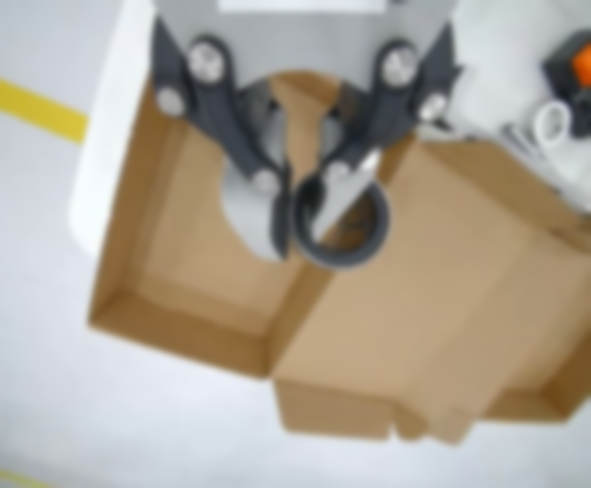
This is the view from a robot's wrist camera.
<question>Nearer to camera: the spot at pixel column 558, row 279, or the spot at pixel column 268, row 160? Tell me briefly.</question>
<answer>Looks like the spot at pixel column 268, row 160.</answer>
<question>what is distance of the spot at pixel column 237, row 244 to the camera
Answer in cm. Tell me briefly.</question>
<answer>Roughly 31.9cm.</answer>
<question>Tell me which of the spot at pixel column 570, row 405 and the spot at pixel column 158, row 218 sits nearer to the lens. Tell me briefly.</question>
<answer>It looks like the spot at pixel column 158, row 218 is nearer.</answer>
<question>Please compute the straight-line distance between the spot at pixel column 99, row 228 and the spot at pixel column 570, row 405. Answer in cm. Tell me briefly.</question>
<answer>The distance is about 78.6cm.</answer>
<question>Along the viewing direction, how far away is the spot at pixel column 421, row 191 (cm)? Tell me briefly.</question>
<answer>Around 25.2cm.</answer>
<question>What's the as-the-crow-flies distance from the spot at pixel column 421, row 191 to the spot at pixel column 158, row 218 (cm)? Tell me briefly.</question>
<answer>Best guess: 28.1cm.</answer>
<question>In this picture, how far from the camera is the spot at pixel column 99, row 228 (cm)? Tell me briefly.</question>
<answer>That's 30.0cm.</answer>
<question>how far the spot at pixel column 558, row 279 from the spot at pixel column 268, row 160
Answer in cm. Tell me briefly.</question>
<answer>About 40.1cm apart.</answer>
